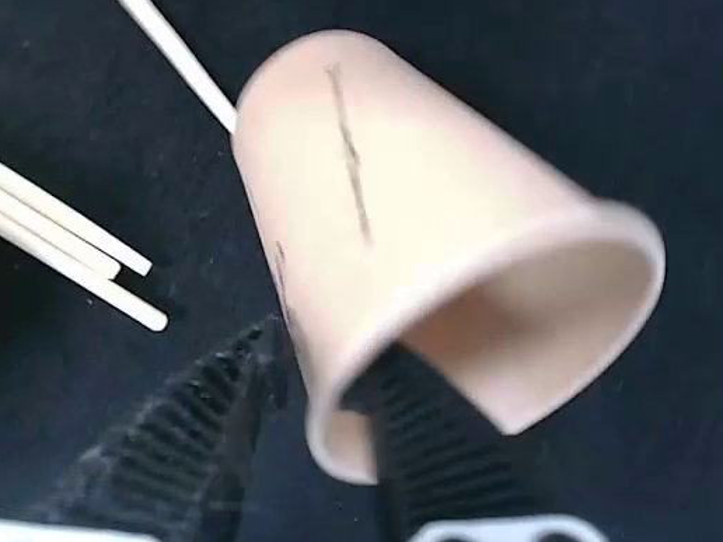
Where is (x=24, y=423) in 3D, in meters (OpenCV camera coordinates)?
(-0.103, 0.047, 0.192)

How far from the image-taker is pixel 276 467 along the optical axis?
0.210 metres

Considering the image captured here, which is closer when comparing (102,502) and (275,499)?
(102,502)

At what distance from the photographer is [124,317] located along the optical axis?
0.193m

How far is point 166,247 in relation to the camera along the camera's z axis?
7.54 inches

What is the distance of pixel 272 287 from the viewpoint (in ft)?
0.655

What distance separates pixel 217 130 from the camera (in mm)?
189

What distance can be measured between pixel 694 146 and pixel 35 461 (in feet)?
0.780

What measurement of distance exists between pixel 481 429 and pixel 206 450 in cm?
4.4

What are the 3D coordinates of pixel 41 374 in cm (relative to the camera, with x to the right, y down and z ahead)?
(-9.7, 3.1, 19.1)

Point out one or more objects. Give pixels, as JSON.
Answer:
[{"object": "paper cup", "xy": [429, 237]}]

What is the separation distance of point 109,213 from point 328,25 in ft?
0.284

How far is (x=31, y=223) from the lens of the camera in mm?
183

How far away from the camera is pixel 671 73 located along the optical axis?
0.212 meters

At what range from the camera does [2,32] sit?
0.174 meters
